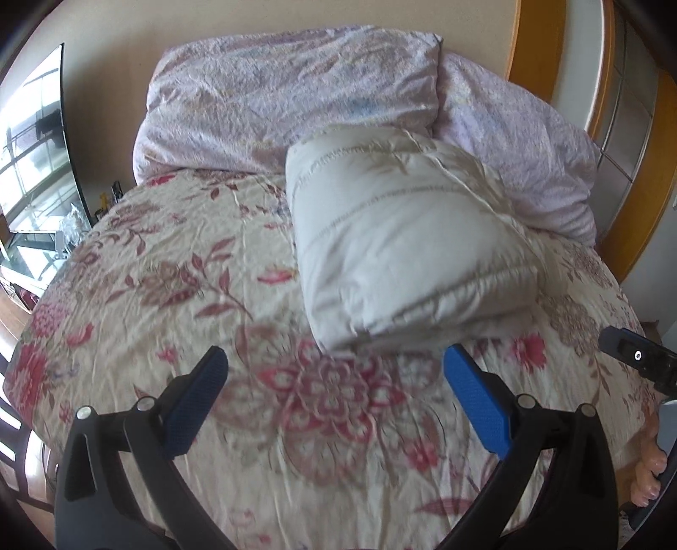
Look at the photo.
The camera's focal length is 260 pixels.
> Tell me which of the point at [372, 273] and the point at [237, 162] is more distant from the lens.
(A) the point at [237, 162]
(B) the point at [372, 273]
A
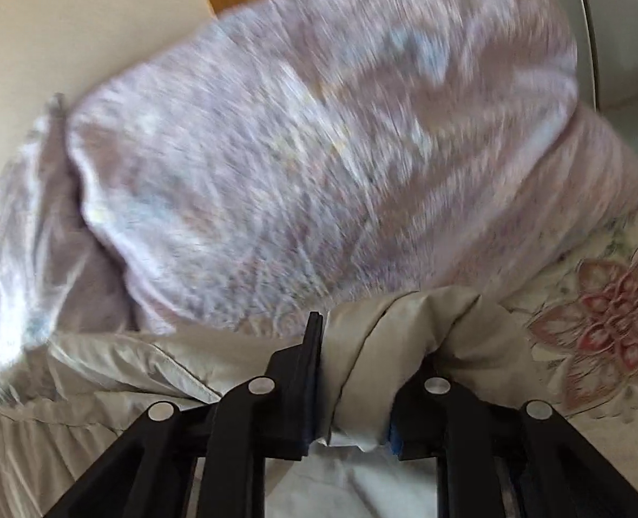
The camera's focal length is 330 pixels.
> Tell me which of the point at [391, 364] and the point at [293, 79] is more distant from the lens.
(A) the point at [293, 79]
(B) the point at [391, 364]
A
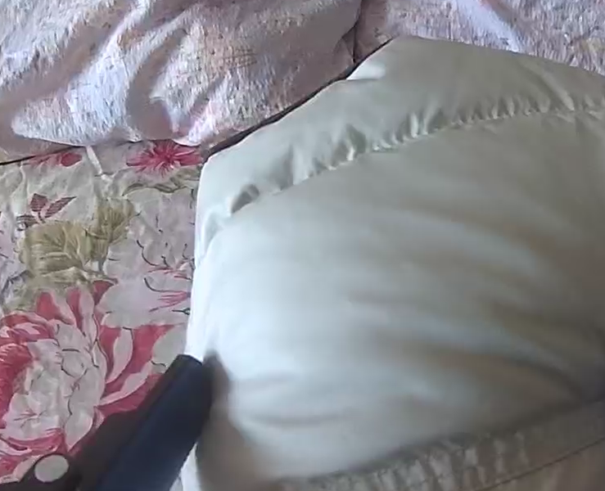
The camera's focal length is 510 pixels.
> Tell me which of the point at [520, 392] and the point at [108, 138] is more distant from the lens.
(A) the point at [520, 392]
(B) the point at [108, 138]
B
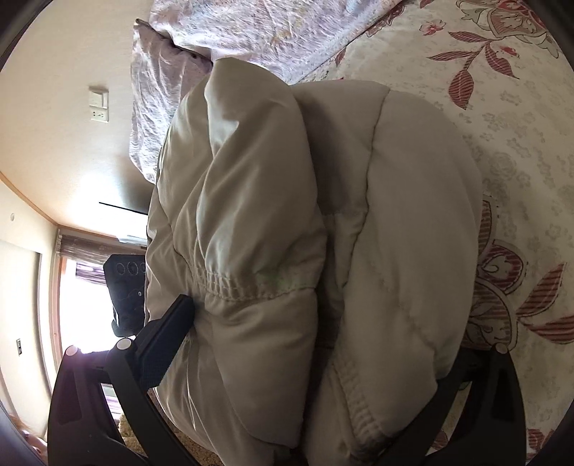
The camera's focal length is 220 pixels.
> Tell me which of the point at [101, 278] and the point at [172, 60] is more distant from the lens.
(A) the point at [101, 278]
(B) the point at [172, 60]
A
